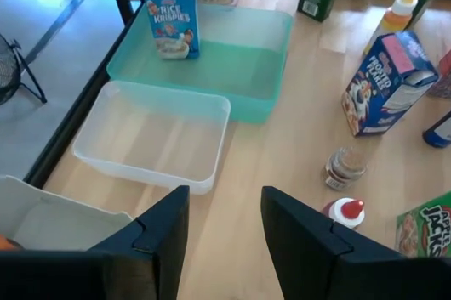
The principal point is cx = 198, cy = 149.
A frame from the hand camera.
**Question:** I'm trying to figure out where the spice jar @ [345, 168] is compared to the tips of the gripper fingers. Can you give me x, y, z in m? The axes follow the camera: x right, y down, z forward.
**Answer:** (0.161, 0.003, 0.212)

